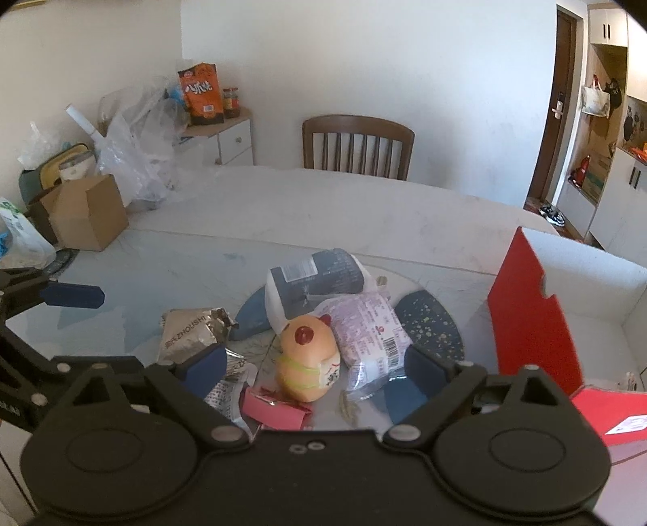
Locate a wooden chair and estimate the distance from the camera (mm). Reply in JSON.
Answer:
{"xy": [357, 146], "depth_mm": 1186}

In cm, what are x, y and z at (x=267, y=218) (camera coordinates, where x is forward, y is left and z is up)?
(48.6, 8.3, 9.6)

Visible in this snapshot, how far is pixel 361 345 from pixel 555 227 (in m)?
2.871

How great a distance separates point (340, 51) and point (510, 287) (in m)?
1.121

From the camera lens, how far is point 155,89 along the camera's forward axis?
19.99 inches

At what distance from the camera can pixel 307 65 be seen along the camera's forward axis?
1.004 m

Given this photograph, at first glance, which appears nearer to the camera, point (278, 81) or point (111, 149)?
point (111, 149)

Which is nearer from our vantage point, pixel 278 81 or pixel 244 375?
pixel 244 375

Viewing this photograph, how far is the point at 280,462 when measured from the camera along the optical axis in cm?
4.7

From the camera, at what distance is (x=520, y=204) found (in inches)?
45.45

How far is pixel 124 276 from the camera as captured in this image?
1.212 feet

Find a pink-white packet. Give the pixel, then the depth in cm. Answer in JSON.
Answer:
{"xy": [369, 332], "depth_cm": 24.6}

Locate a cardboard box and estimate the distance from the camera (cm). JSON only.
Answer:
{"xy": [87, 213], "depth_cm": 37.1}

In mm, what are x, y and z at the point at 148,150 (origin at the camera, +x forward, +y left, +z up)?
(579, 396, 295)

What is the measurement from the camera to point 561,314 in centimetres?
17.3

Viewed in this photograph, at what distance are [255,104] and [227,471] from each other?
1388mm

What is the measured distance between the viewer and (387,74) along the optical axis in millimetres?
968

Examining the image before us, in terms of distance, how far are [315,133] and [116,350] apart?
1.141 metres

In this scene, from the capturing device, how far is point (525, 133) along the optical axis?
3.119 feet

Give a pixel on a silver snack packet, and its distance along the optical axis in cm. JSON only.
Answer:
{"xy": [188, 334], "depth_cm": 24.4}

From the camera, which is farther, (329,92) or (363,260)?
(329,92)

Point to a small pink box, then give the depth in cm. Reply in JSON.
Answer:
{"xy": [273, 407], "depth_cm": 21.2}
